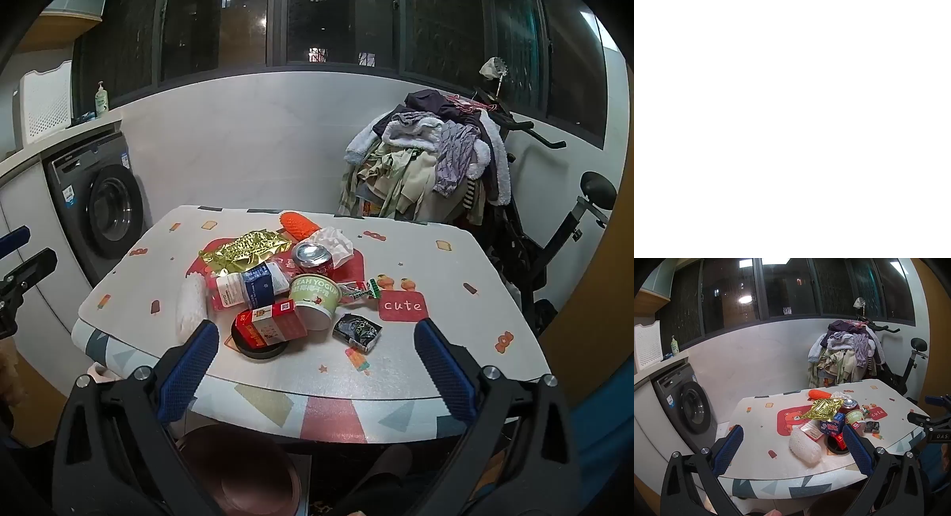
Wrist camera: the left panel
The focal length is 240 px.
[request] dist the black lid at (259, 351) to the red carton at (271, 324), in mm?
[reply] Close to 48 mm.
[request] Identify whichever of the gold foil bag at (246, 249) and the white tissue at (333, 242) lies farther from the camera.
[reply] My answer is the white tissue.
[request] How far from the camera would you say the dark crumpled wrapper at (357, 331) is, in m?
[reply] The camera is 0.355 m from the dark crumpled wrapper at (357, 331).
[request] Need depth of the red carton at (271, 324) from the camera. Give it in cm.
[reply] Somewhere near 31.7 cm.
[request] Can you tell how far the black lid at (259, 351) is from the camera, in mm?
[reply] Close to 323 mm.
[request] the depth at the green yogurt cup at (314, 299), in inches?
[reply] Close to 13.3 in.
